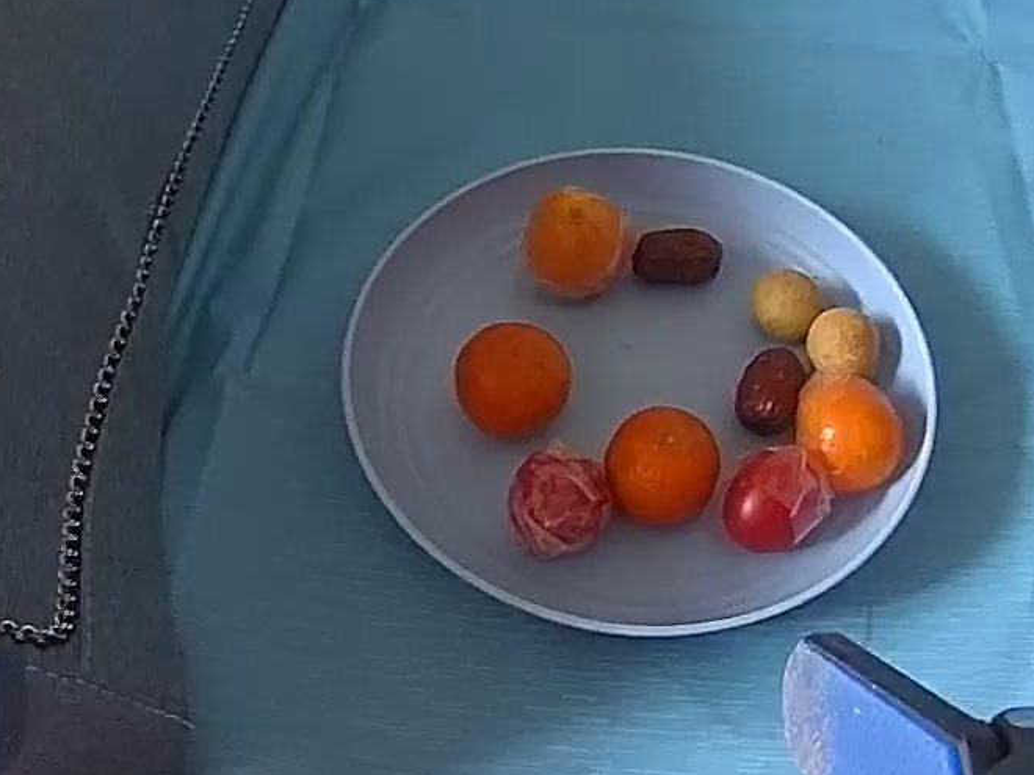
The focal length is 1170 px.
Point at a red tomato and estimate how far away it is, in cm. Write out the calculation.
Location: (773, 501)
Edge pixels: (732, 542), (814, 460)
Size in pixels = sqrt((814 - 732)**2 + (542 - 460)**2) = 116 px
True size ~ 3.5 cm
Depth = focal length * true size / size in pixels = 1170 * 3.5 / 116 = 35.3 cm
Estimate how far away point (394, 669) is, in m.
0.34
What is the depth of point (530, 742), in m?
0.33
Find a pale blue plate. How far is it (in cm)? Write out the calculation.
Location: (417, 412)
Edge pixels: (342, 392), (937, 392)
Size in pixels = 937 - 342 = 595 px
True size ~ 19.7 cm
Depth = focal length * true size / size in pixels = 1170 * 19.7 / 595 = 38.7 cm
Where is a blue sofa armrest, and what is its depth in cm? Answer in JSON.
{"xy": [10, 130], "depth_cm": 33.0}
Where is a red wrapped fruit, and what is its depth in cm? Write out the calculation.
Location: (558, 501)
Edge pixels: (558, 451), (558, 558)
Size in pixels = 558 - 451 = 107 px
True size ~ 3.2 cm
Depth = focal length * true size / size in pixels = 1170 * 3.2 / 107 = 35.0 cm
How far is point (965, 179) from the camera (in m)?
0.45
